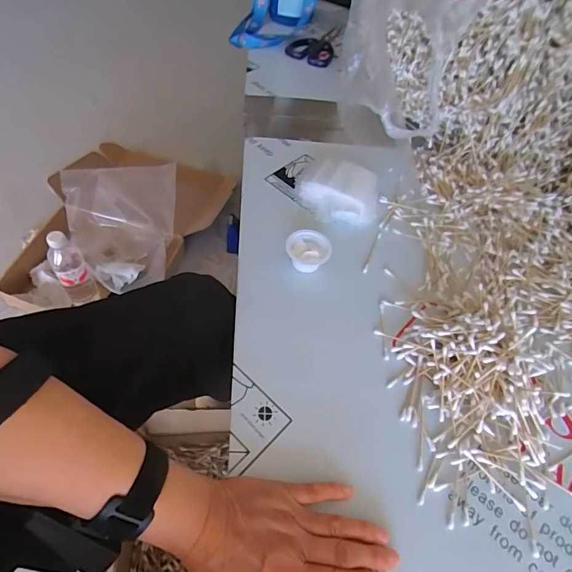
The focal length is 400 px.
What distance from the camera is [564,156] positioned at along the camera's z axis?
22.68 inches

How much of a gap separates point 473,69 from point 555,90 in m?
0.120

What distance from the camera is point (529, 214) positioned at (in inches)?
21.61

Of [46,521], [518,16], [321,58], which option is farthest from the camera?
[321,58]

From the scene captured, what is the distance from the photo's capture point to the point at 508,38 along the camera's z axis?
540 mm

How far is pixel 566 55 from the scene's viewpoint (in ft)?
1.751

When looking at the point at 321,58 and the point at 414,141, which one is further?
the point at 321,58

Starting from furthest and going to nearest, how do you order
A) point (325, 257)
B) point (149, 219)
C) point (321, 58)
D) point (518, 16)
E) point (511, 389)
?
point (149, 219), point (321, 58), point (518, 16), point (325, 257), point (511, 389)

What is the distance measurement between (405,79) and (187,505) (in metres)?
0.616

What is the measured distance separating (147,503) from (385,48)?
66.9 cm

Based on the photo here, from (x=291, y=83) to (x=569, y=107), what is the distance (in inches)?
17.25

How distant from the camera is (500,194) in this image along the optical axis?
1.788ft

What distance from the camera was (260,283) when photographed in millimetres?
473

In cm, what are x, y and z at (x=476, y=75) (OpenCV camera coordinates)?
(27.2, -30.0, 56.6)

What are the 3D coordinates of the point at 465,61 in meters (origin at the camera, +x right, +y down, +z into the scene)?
(0.248, -0.311, 0.552)

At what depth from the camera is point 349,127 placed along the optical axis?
2.108 feet

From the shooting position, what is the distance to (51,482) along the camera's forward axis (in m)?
0.242

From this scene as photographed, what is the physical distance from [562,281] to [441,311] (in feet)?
0.558

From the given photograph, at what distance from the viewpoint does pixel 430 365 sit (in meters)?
0.407

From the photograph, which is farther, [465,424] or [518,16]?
[518,16]

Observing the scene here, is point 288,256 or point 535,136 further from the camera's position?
point 535,136

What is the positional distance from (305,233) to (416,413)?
23.7cm

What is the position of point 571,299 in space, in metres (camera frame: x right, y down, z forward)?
(0.343, 0.017, 0.478)
